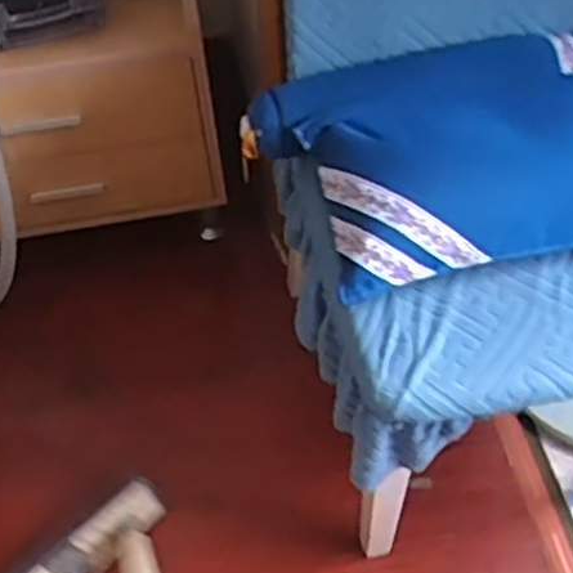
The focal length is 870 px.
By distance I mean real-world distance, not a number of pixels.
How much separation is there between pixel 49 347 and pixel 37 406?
12.8 centimetres

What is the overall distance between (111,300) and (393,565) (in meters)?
0.638

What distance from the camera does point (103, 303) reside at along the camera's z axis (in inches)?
58.26

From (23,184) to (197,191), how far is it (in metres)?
0.276

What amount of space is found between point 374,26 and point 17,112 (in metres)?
0.577

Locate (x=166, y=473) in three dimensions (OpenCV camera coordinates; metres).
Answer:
(-0.173, 0.269, 1.263)

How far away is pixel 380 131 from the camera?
920 mm

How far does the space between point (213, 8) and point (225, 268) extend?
1.759 ft

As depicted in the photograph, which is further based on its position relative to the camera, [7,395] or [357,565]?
[7,395]

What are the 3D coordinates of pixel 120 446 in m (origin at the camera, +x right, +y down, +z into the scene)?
(-0.242, 0.233, 1.278)

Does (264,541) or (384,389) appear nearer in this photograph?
(384,389)

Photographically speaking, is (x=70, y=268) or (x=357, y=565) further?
(x=70, y=268)

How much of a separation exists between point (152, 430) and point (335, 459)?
0.920 feet

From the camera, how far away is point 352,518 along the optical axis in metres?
1.237

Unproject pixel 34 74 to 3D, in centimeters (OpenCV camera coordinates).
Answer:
(-36.1, -30.4, 125.2)

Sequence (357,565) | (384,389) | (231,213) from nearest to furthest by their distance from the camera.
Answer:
1. (384,389)
2. (357,565)
3. (231,213)

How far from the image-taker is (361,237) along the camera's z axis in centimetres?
87.2

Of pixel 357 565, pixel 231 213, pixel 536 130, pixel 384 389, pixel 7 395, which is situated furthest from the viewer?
pixel 231 213

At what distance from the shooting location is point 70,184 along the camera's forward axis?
137.9cm

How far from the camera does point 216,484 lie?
1.263 meters

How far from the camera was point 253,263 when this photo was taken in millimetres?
1558

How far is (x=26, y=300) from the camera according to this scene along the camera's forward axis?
142.3 cm

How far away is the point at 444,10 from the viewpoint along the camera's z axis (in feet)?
3.230
